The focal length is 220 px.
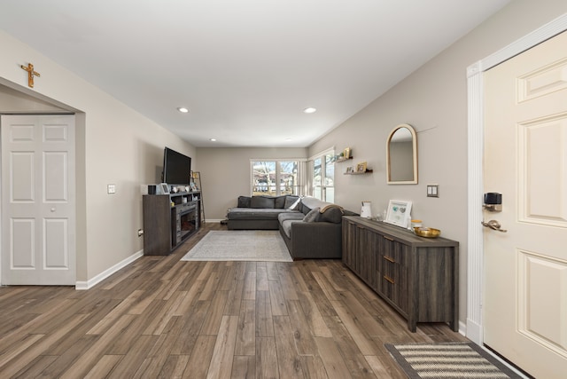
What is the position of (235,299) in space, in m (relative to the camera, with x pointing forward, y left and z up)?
(2.33, 0.51, -1.15)

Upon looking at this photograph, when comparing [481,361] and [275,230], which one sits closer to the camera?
[481,361]

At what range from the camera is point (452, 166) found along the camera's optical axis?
190cm

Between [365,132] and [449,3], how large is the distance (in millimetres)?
2054

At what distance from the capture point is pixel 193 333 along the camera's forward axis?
1799mm

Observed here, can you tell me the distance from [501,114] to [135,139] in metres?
4.51

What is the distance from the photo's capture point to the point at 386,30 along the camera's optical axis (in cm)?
172

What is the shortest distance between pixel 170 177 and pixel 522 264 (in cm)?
490

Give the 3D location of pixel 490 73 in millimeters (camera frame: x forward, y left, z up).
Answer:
(1599, -1489, 836)

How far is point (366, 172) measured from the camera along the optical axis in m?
3.37

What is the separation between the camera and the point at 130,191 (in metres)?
3.59

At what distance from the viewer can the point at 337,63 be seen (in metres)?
2.19

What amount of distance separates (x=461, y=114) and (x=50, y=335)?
3.77 meters

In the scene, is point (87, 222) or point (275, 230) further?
point (275, 230)

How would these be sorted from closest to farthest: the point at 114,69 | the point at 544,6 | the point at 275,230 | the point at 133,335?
the point at 544,6, the point at 133,335, the point at 114,69, the point at 275,230

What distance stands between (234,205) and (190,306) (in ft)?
16.9

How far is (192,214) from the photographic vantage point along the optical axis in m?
5.61

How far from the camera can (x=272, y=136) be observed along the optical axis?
548cm

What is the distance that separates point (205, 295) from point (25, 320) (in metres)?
1.52

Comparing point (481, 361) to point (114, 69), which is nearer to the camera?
point (481, 361)

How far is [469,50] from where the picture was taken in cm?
176

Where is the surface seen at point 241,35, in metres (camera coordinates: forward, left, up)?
(1.77, 0.34, 1.22)

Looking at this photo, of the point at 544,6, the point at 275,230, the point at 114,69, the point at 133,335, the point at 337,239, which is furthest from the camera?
the point at 275,230
